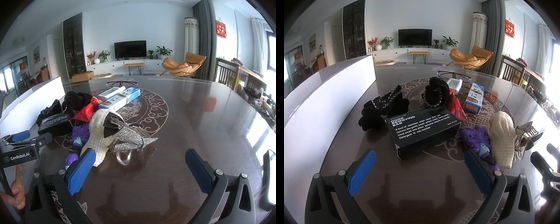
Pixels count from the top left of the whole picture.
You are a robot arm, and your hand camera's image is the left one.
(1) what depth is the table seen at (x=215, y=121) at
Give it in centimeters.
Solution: 23.9 cm
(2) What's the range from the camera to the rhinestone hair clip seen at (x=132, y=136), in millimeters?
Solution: 126 mm
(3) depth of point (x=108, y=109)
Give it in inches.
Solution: 7.5 in
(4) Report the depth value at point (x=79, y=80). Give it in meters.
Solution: 2.554 m
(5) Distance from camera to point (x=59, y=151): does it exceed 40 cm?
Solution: no
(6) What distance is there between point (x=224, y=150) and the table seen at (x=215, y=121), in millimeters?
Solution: 102 mm
